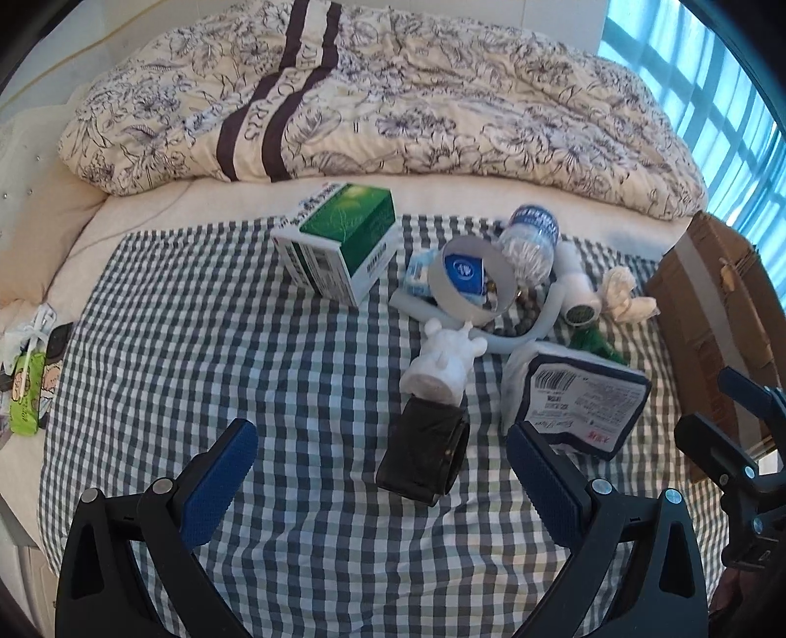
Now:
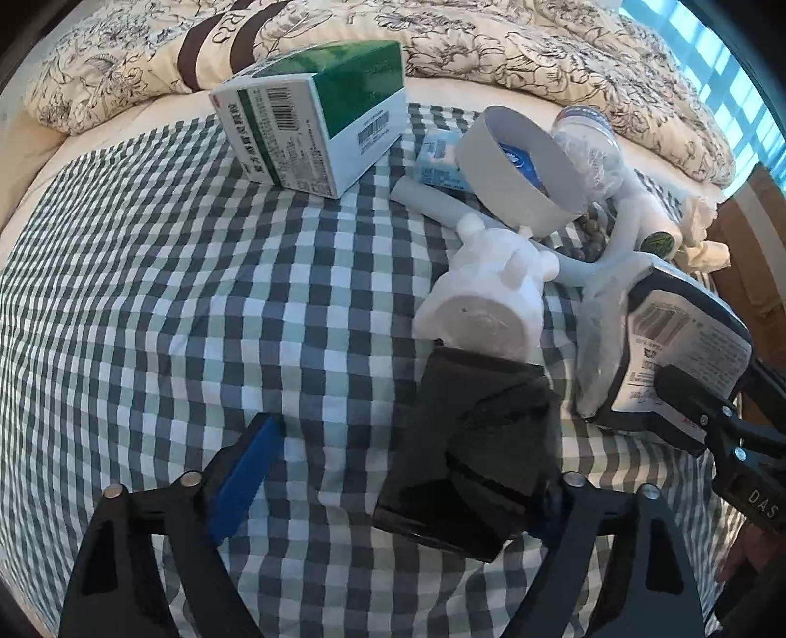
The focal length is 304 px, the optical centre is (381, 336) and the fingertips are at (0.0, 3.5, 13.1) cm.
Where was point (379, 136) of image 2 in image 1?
[380, 260]
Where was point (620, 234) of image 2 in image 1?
[546, 311]
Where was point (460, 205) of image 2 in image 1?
[431, 309]
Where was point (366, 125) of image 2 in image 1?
[372, 259]
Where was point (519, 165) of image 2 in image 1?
[470, 277]
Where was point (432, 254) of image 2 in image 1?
[411, 343]
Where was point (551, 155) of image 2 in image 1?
[497, 260]
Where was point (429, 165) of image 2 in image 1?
[411, 284]
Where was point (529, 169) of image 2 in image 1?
[477, 277]
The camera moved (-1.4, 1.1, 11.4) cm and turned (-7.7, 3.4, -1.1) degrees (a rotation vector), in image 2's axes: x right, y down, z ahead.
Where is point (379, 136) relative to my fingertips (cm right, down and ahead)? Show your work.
In image 1: (380, 260)
Lens distortion: too large to triangulate
Depth ≈ 15.2 cm
Right of the camera ≈ -0.1 cm
Down from the camera ≈ -12.0 cm
From the fingertips = (right, down, depth) - fingertips = (-0.1, -12.0, 15.2) - (0.0, 3.5, 13.1) = (-0.1, -15.5, 2.1) cm
Between the fingers? no
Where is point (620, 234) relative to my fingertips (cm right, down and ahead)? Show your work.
In image 1: (546, 311)
Lens distortion: too large to triangulate
Depth ≈ 14.1 cm
Right of the camera ≈ 15.4 cm
Down from the camera ≈ -6.6 cm
From the fingertips = (right, down, depth) - fingertips = (15.4, -6.6, 14.1) - (0.0, 3.5, 13.1) = (15.4, -10.1, 1.0) cm
Between the fingers? no
